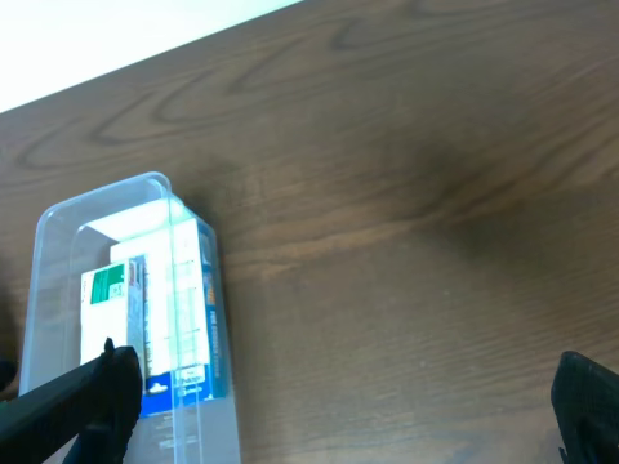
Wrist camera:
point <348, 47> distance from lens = 48 centimetres
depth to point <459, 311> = 34 centimetres
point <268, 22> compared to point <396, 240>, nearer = point <396, 240>
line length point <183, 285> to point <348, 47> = 32 centimetres
